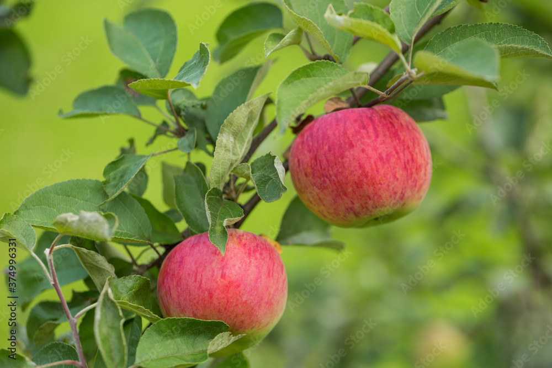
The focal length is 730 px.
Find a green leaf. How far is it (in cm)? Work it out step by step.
Pixel: (88, 202)
Edges: (26, 198), (148, 220)
Size in pixels = √((148 - 26)² + (220 - 198)²) = 124 px
Actual size ≈ 6.5 cm
Depth = focal length · actual size / size in pixels = 730 · 6.5 / 124 = 38.3 cm
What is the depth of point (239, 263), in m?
0.363
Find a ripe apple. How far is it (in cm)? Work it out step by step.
Pixel: (361, 165)
Edges: (290, 172), (430, 160)
Size in pixels = √((430 - 290)² + (172 - 160)²) = 141 px
Actual size ≈ 7.4 cm
Depth = focal length · actual size / size in pixels = 730 · 7.4 / 141 = 38.3 cm
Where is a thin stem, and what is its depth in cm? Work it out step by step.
Pixel: (175, 113)
Edges: (166, 91), (182, 132)
Size in pixels = √((182 - 166)² + (132 - 91)²) = 44 px
Actual size ≈ 2.6 cm
Depth = focal length · actual size / size in pixels = 730 · 2.6 / 44 = 43.1 cm
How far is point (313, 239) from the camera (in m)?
0.462
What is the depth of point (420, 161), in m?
0.394
